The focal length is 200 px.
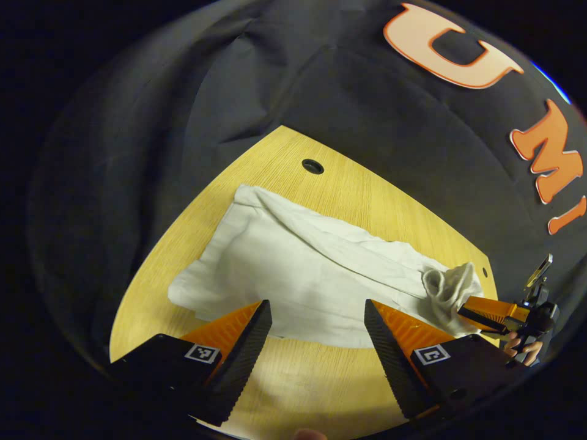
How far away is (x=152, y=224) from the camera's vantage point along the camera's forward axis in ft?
1.923

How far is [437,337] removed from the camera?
0.065 metres

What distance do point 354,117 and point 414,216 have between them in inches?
14.56

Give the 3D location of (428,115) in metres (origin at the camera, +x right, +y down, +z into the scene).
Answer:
(0.317, -0.297, 0.325)

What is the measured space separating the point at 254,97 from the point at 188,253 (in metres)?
0.408

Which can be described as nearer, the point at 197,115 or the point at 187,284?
the point at 187,284

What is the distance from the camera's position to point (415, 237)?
1.431ft

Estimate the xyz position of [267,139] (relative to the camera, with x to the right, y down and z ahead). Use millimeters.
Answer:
(-71, -232, 460)

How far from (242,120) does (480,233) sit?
97.0 centimetres

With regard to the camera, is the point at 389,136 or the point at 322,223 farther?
the point at 389,136

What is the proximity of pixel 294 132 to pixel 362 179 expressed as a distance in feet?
0.850

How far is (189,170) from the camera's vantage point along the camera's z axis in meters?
0.444

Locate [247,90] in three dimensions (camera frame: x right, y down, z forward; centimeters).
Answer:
(-11.8, -33.9, 35.3)

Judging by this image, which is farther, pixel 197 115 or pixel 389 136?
pixel 389 136

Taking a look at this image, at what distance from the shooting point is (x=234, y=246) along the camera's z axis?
0.240 m

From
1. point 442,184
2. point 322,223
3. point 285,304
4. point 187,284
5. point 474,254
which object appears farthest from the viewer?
point 474,254

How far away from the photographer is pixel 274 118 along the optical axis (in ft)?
1.560

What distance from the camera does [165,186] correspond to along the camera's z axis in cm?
50.2

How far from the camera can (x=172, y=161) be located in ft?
1.429

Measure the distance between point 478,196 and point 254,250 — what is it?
68.0cm

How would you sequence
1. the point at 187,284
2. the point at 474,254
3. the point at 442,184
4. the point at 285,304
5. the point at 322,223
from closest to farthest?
the point at 187,284
the point at 285,304
the point at 322,223
the point at 442,184
the point at 474,254

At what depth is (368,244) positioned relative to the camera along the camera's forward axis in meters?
0.338

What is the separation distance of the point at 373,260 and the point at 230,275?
23.6cm
